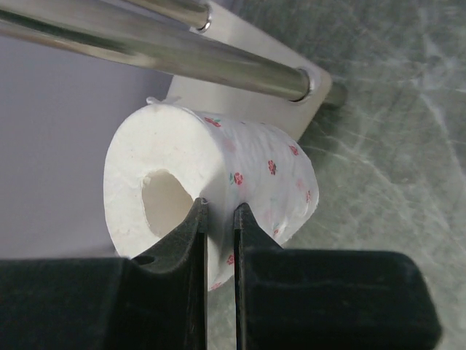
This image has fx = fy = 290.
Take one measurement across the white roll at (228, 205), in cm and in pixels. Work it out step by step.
Physical size ≈ 13.8 cm
Opposite edges: (104, 179), (305, 221)
Apparent size = √((305 − 104)² + (221 − 179)²) = 205 px
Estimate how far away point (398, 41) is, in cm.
23.8
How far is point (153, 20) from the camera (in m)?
0.135
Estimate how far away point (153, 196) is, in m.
0.172
